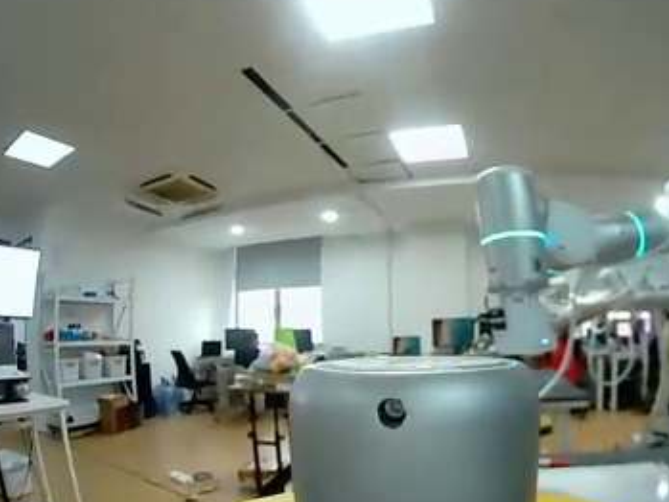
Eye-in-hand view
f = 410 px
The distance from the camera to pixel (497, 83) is 95.6 in.
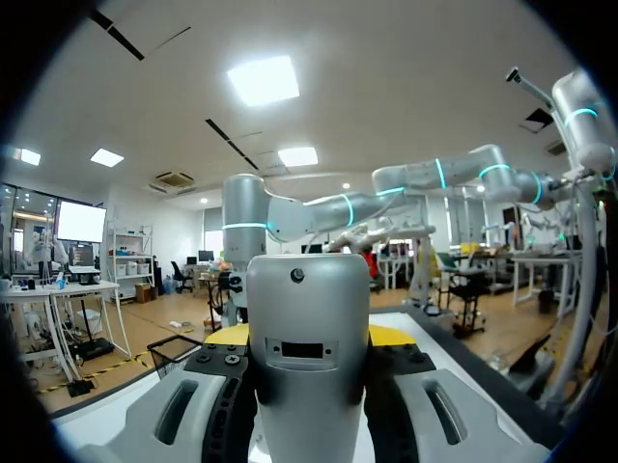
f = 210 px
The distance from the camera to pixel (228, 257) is 15.8 in.
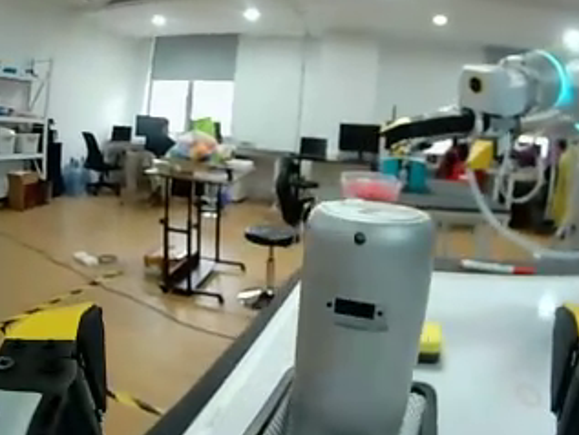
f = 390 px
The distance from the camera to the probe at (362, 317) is 5.0 in.
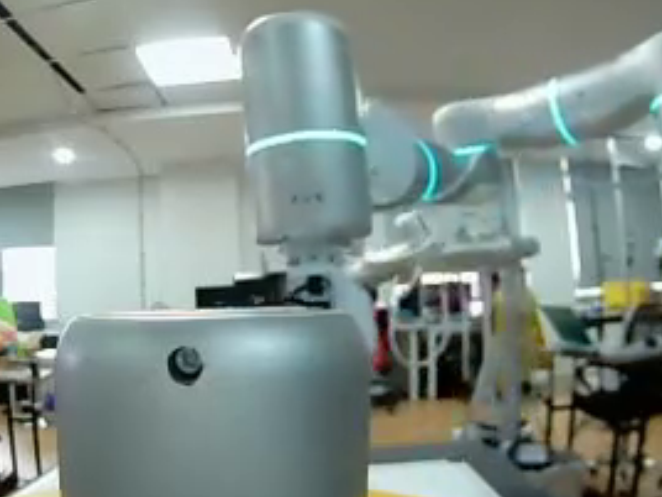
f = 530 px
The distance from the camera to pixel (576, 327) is 89.8 in.
